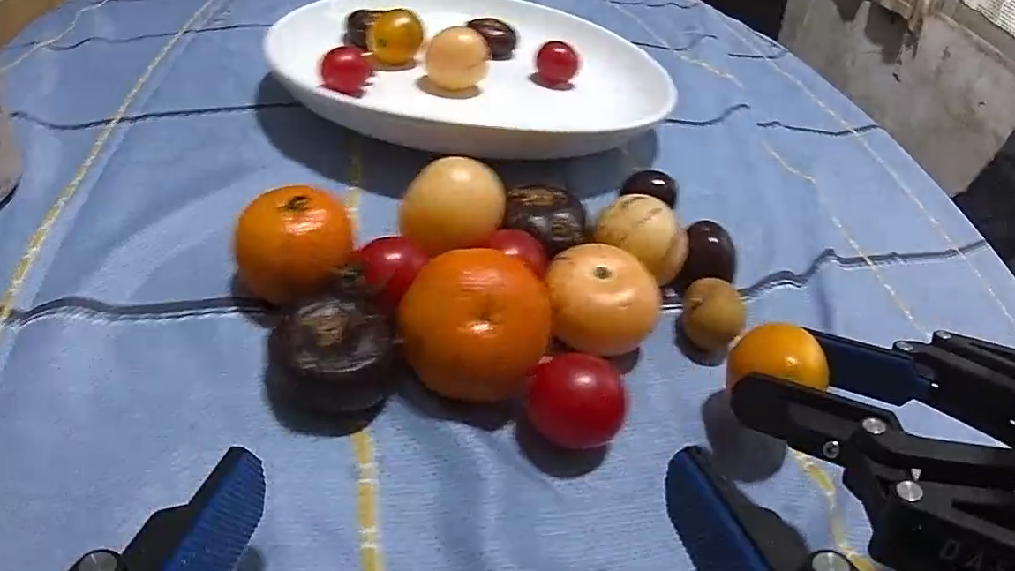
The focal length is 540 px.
The white plate is at a depth of 13.3 inches.
The true width of the red tomato near <576, 402> is 1.2 inches.
The breadth of the orange near <473, 319> is about 1.7 inches.
The estimated depth of the red tomato near <576, 402> from the camera is 6.0 inches.
The depth of the orange near <473, 319> is 6.0 inches.
